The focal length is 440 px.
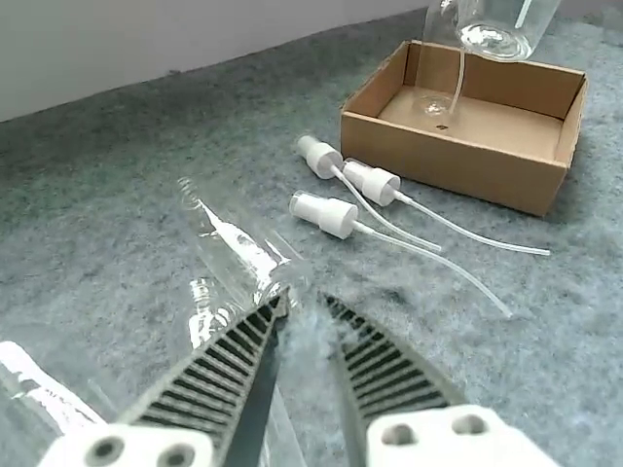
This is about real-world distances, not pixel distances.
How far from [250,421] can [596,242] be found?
0.270 metres

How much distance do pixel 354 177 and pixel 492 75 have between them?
18.6 centimetres

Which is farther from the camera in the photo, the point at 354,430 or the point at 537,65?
the point at 537,65

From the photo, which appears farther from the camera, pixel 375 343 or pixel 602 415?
pixel 602 415

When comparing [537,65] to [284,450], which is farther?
[537,65]

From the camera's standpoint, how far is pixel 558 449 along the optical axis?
19.0 cm

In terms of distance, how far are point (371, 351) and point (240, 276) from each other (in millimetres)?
167

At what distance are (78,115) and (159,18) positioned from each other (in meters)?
0.121

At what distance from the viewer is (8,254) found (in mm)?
275

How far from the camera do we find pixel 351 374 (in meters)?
0.098

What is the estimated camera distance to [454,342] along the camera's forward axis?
228 millimetres

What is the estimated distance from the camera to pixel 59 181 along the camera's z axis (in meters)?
0.329

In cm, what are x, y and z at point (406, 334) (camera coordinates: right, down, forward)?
(5.0, 5.3, 23.2)

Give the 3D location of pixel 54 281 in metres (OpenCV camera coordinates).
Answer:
(-0.151, 0.028, 0.259)

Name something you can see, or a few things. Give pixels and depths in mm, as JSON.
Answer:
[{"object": "pale wall", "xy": [146, 49], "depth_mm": 432}, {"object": "uncapped bottle", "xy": [229, 238], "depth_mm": 284}]

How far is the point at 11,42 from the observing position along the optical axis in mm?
367

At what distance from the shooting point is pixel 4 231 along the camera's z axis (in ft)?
0.954

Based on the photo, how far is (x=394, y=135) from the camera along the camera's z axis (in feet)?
0.998
